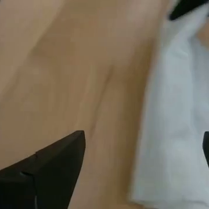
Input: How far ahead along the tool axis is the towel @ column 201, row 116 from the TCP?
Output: ~98 millimeters
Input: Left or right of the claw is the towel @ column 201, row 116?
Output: right
